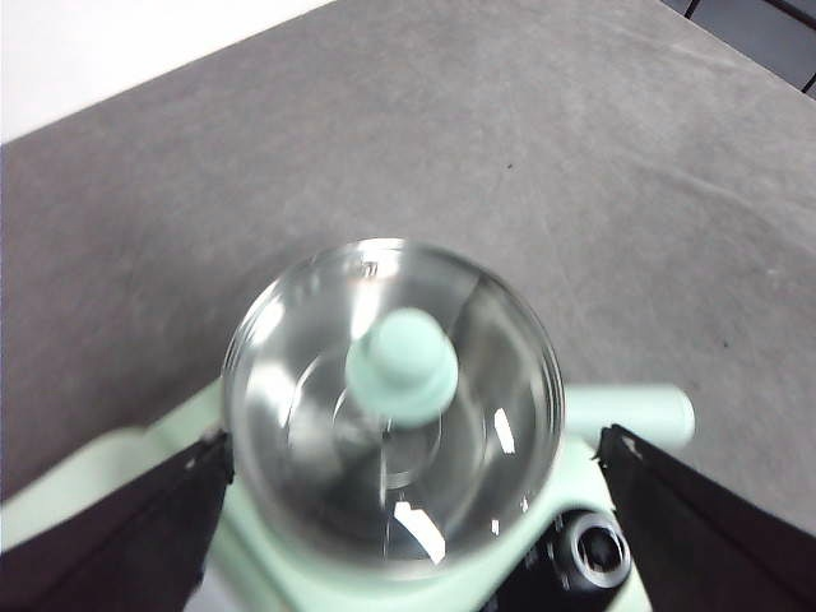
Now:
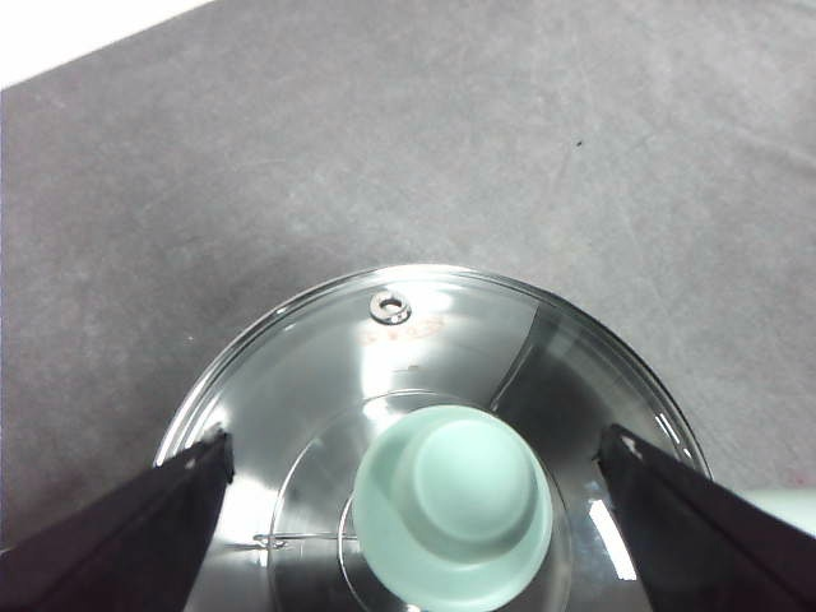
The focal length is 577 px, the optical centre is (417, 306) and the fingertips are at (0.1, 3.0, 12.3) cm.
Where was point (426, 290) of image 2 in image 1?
[389, 255]
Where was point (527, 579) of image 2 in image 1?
[443, 400]
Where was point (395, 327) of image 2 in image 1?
[369, 279]
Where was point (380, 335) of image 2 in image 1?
[360, 287]
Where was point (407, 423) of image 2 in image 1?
[378, 322]
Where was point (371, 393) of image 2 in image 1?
[357, 330]
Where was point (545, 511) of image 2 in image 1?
[452, 364]
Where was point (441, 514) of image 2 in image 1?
[395, 360]
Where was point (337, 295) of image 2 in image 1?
[331, 258]
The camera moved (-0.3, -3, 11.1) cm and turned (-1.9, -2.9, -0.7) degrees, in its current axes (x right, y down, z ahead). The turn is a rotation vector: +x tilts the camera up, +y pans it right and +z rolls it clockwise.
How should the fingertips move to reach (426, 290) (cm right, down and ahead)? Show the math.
Same point in image 1: (389, 255)
Lens distortion: small
With the camera's turn undone = (389, 255) rotated by (1.9, 2.9, 0.7) degrees = (419, 236)
Disparity in y = 236 - 290 = -54 px
Pixels from centre = 236 - 306 = -70 px
Depth = (focal length * move down - pixels from centre * move ahead) / disparity = (577 * (-3) - (-70) * 11.1) / (-54) = (-1731 - (-777)) / (-54) = -954 / (-54) = 17.7 cm
Right of the camera = (x - centre x) * depth / focal length = (426 - 417) * 17.7 / 577 = 0.3 cm
Down from the camera = (y - centre y) * depth / focal length = (290 - 306) * 17.7 / 577 = -0.5 cm
From the fingertips = (right, down, depth) - fingertips = (0.3, -0.5, 17.7) - (0.1, 3.0, 12.3) = (0.2, -3.5, 5.4) cm
Between the fingers? no
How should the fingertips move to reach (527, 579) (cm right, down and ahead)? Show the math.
Same point in image 1: (443, 400)
Lens distortion: small
With the camera's turn undone = (443, 400) rotated by (1.9, 2.9, 0.7) degrees = (471, 381)
Disparity in y = 381 - 579 = -198 px
Pixels from centre = 381 - 306 = 75 px
Depth = (focal length * move down - pixels from centre * move ahead) / disparity = (577 * (-3) - 75 * 11.1) / (-198) = (-1731 - 832.5) / (-198) = -2563.5 / (-198) = 12.9 cm
Right of the camera = (x - centre x) * depth / focal length = (527 - 417) * 12.9 / 577 = 2.5 cm
Down from the camera = (y - centre y) * depth / focal length = (579 - 306) * 12.9 / 577 = 6.1 cm
From the fingertips = (right, down, depth) - fingertips = (2.5, 6.1, 12.9) - (0.1, 3.0, 12.3) = (2.4, 3.1, 0.6) cm
Between the fingers? no
